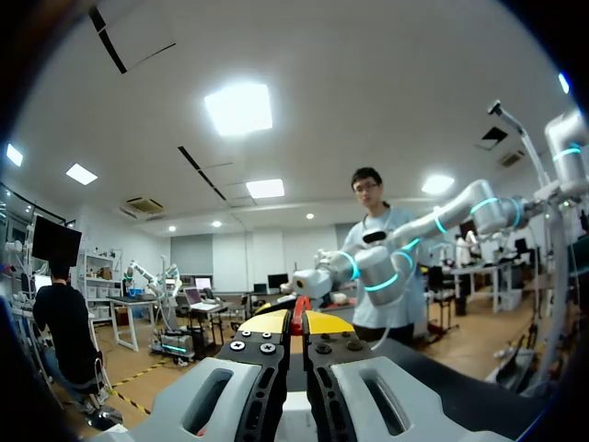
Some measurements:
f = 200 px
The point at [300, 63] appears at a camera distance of 116.4 cm.
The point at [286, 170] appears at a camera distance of 285.0 cm.
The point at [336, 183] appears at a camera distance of 341.7 cm.
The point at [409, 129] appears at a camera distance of 196.9 cm.
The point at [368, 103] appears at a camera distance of 162.9 cm.
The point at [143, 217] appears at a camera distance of 360.6 cm.
